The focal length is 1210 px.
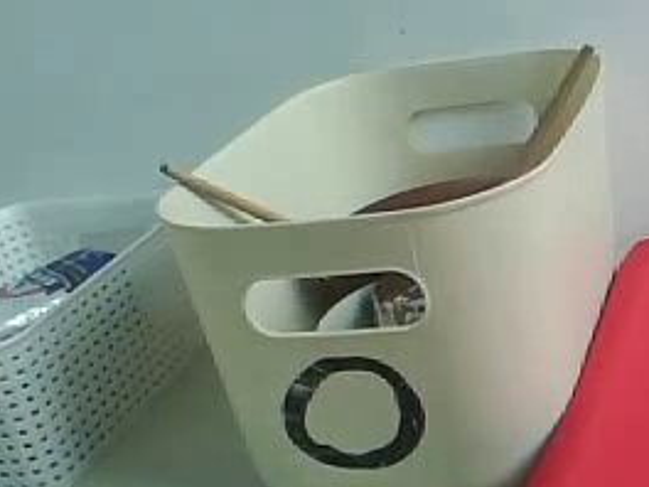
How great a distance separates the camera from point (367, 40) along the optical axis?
662 millimetres

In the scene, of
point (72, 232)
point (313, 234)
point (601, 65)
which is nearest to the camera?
point (313, 234)

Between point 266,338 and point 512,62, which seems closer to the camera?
point 266,338

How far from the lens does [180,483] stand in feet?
1.899

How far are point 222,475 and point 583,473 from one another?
0.611 feet

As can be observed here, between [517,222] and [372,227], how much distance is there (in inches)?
2.19

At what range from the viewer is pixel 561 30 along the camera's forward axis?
2.042 ft

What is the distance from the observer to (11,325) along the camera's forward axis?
620mm

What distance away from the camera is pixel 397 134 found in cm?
67.2

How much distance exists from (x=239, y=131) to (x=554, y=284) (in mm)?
278

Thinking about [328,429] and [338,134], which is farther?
[338,134]

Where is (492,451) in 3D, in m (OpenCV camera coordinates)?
(0.068, 0.085, 0.487)

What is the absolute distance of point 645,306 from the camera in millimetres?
559

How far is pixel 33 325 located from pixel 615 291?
0.901ft

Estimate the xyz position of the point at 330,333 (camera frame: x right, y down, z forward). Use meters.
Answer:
(0.002, 0.035, 0.478)

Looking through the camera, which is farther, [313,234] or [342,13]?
[342,13]

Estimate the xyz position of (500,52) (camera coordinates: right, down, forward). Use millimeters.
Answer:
(93, -101, 638)

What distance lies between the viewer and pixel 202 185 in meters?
0.549

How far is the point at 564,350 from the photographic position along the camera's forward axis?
0.502 meters

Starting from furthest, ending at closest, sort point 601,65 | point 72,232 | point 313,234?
point 72,232 → point 601,65 → point 313,234

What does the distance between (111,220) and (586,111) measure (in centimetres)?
34.4

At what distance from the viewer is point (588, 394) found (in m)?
0.504

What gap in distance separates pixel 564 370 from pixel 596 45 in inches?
7.81
